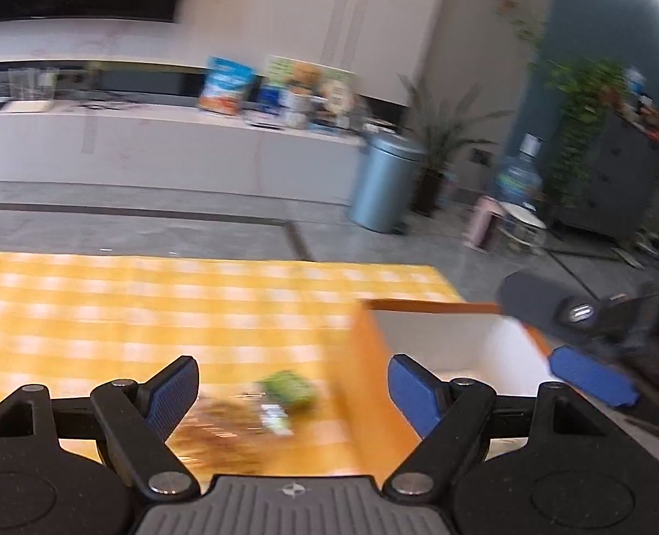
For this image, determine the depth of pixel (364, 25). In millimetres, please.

About 1634 millimetres

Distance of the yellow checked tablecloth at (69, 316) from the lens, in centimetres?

About 39.4 centimetres

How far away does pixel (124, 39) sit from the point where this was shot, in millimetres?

About 1348 millimetres

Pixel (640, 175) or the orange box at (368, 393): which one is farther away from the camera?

Pixel (640, 175)

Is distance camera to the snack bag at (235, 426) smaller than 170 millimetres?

No

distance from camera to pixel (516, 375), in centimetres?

About 43.6 centimetres

